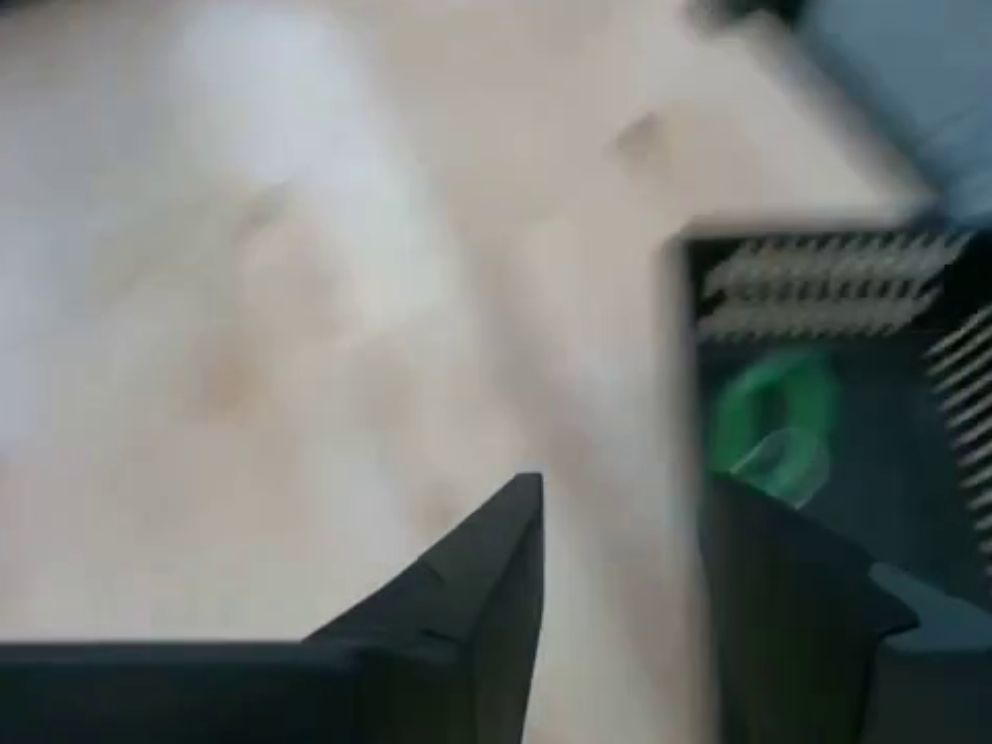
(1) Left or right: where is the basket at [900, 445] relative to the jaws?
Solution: right
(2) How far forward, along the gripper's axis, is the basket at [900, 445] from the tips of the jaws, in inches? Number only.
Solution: 4.3
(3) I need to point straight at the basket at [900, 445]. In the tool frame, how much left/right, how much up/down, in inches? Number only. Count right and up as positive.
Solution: [4.2, -1.7]
